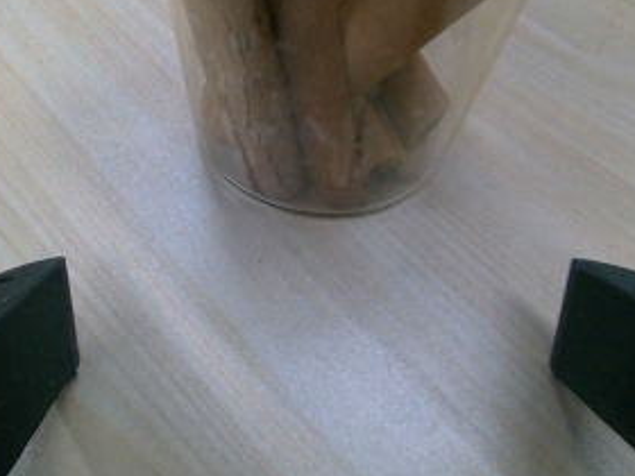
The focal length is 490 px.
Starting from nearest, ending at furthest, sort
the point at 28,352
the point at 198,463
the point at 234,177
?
the point at 28,352, the point at 198,463, the point at 234,177

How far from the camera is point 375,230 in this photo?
4.38 inches

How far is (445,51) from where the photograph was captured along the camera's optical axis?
3.23 inches

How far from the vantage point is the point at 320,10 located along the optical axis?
74mm

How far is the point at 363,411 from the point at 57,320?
56mm

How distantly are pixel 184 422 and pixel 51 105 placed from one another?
3.43 inches

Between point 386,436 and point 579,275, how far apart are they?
0.140 feet

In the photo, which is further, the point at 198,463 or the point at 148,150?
the point at 148,150

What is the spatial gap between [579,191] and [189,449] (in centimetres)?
10.3

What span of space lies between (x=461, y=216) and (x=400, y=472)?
0.185 ft

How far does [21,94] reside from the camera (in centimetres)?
12.1

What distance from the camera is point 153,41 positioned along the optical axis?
133 millimetres

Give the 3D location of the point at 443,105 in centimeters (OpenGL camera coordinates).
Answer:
(2.3, 2.5, -9.4)

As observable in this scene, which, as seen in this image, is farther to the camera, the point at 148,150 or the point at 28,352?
the point at 148,150

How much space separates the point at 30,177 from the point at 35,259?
0.022m

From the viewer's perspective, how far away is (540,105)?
0.133m

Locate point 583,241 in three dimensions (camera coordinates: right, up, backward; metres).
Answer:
(0.058, -0.001, -0.114)

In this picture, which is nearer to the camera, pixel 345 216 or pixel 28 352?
pixel 28 352

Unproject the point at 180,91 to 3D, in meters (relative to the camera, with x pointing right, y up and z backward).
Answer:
(-0.036, 0.038, -0.126)

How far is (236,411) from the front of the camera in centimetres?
9.0

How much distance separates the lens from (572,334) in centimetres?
8.4

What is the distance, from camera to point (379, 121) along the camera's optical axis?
91mm

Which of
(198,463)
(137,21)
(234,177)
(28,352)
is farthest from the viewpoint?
(137,21)
